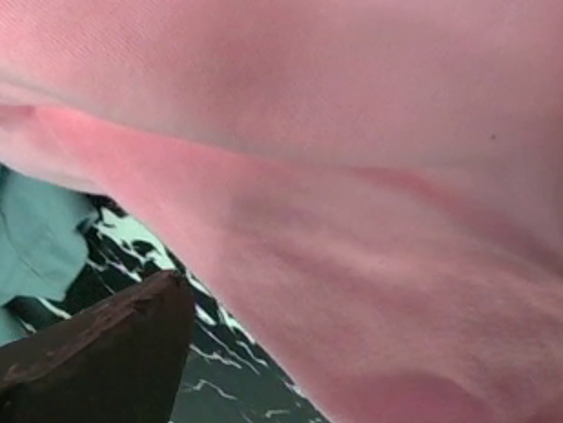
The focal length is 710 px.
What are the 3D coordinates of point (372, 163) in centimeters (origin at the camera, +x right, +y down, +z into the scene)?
(1.8, -1.0, 14.0)

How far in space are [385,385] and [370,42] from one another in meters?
0.079

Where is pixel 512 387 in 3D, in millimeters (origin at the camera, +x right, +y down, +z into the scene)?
(50, 38, 150)

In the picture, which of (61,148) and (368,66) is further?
(61,148)

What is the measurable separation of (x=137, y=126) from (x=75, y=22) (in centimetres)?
2.4

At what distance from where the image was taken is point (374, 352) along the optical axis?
0.162 m

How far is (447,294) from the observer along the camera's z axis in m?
0.148

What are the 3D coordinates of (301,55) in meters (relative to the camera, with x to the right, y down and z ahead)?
(0.004, -0.030, 0.139)

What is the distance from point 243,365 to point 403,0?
6.93 inches

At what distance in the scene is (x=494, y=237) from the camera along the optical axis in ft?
0.449

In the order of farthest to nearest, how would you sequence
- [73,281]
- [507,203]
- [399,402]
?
[73,281], [399,402], [507,203]

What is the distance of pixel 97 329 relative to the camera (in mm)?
112

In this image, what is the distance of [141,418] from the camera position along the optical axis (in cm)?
12.7

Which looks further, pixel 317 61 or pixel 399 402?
pixel 399 402

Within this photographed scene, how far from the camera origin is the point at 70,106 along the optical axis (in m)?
0.165

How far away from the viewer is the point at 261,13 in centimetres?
14.0

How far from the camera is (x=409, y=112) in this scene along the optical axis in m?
0.132

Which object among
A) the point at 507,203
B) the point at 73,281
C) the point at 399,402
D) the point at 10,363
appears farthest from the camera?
the point at 73,281

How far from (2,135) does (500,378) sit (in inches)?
5.18

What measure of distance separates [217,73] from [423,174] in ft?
0.151

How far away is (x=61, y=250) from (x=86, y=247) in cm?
1.3

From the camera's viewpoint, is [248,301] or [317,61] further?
[248,301]

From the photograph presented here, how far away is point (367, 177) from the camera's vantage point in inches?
5.66
